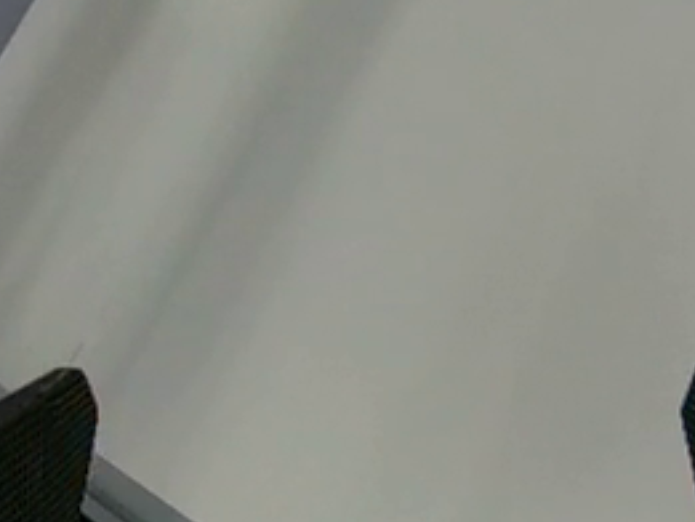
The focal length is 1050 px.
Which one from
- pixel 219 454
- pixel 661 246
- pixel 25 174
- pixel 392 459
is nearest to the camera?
pixel 661 246

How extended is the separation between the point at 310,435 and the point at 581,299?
0.500 ft

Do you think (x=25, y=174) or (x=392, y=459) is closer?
(x=392, y=459)

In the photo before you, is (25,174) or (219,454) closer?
(219,454)

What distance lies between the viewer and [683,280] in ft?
1.449

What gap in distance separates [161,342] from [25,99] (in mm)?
297

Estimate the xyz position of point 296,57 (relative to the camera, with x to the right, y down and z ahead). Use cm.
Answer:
(-3.1, -12.6, 64.9)

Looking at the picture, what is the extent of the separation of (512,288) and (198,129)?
0.890 feet

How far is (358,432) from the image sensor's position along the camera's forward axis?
1.659 ft

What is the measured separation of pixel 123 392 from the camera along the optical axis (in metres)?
0.612

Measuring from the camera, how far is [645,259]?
0.456 meters

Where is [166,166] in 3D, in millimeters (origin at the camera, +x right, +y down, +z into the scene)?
(-116, -61, 678)

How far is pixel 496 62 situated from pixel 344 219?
117 millimetres

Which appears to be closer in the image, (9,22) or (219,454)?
(219,454)

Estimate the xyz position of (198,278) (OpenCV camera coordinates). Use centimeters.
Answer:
(-8.7, 1.0, 61.6)

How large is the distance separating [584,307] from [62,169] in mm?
424

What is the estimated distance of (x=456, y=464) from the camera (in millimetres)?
468

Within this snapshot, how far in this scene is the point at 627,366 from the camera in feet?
1.446

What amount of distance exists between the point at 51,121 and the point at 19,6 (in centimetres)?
18.0

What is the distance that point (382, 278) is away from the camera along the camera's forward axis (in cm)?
53.6

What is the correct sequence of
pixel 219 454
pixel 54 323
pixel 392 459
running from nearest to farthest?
pixel 392 459
pixel 219 454
pixel 54 323

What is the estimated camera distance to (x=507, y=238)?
50.3 centimetres

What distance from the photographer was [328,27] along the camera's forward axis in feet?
2.104
